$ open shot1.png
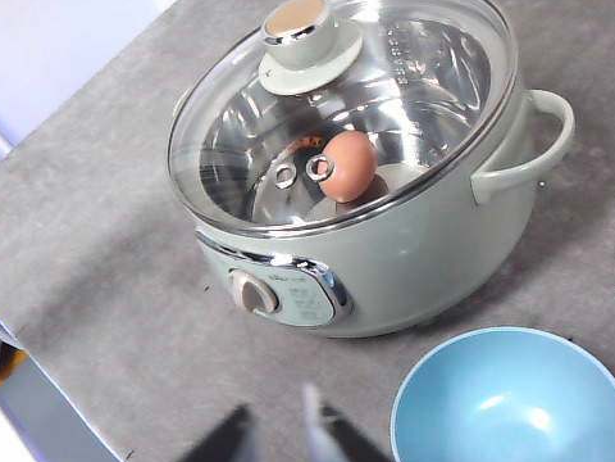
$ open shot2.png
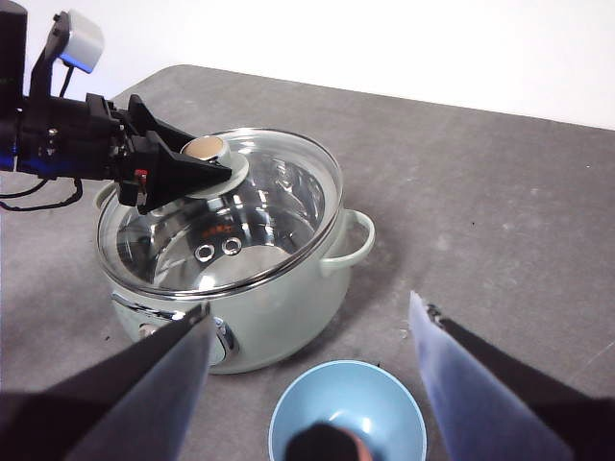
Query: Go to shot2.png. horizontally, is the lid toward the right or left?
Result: left
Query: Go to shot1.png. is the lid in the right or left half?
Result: right
